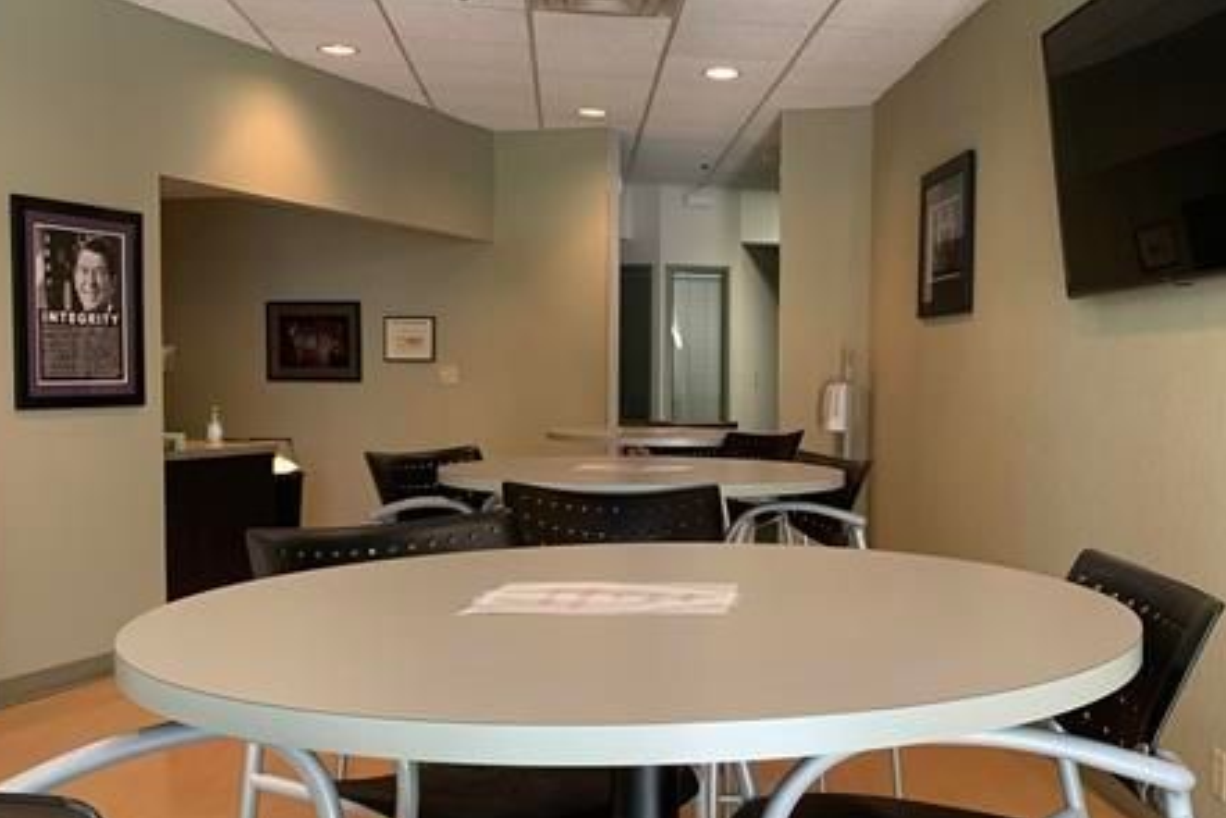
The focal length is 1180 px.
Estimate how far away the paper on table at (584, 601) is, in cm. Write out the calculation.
Opposite edges: (473, 600), (737, 598)
Physical size ~ 33.9 cm
Size in the image = sqrt((737 - 473)**2 + (600 - 598)**2) = 264 px
Depth = focal length * physical size / size in the image = 1180 * 33.9 / 264 = 151.5 cm
